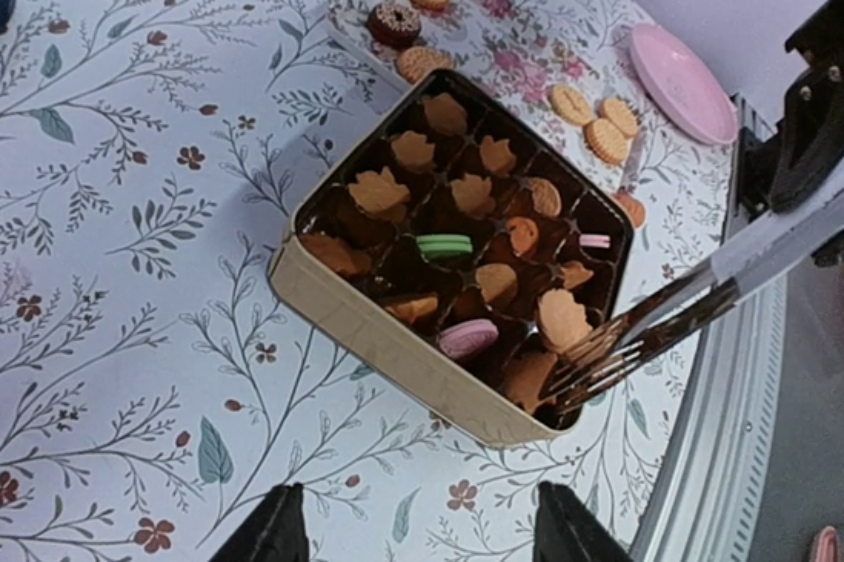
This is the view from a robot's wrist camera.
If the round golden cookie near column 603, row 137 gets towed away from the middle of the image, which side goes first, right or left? Right.
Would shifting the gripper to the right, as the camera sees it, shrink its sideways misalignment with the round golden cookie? Yes.
